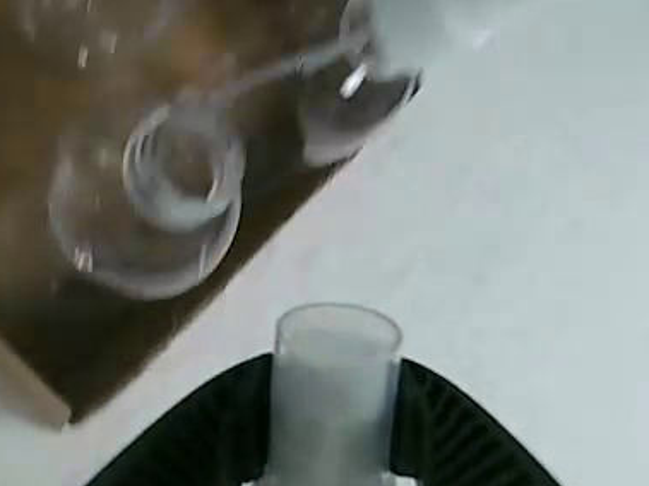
Question: depth from camera for point (560, 414)
Answer: 35.0 centimeters

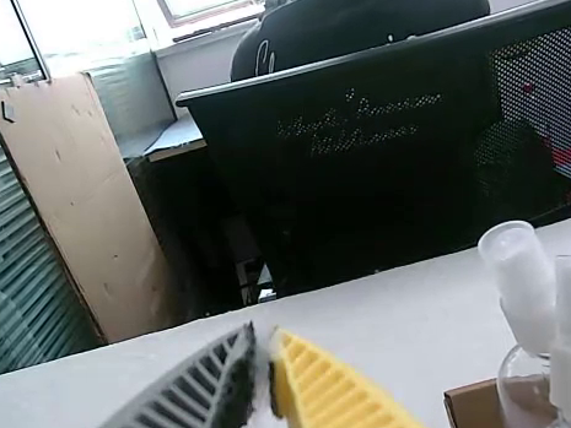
Question: depth from camera for the leaning cardboard sheet @ (76, 202)
Answer: 112.1 centimeters

